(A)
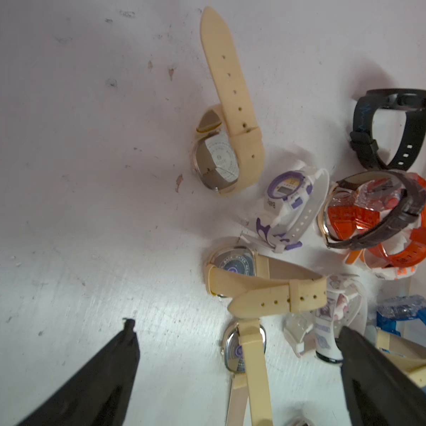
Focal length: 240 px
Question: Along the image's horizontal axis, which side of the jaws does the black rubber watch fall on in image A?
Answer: right

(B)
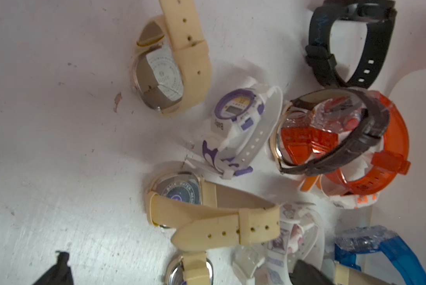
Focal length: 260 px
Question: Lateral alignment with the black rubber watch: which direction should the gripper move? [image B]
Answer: right

